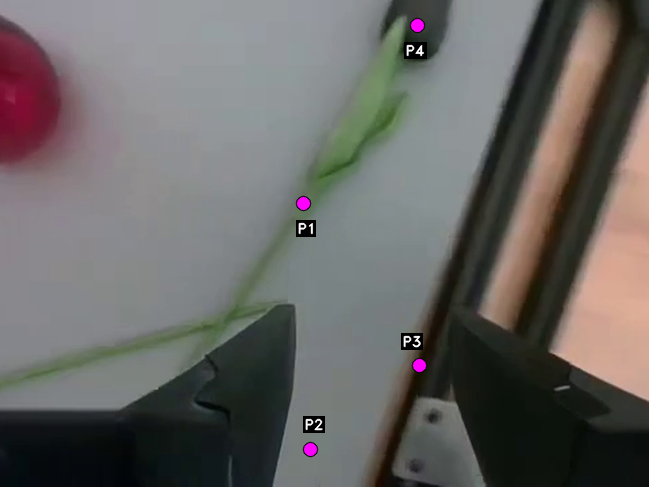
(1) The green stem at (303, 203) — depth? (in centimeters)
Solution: Approximately 23.6 centimeters
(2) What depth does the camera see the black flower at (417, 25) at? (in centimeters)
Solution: Approximately 22.4 centimeters
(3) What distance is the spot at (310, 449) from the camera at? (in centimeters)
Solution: Approximately 24.9 centimeters
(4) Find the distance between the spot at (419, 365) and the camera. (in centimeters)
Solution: Approximately 25.0 centimeters
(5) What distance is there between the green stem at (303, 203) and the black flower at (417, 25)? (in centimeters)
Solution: Approximately 10.9 centimeters
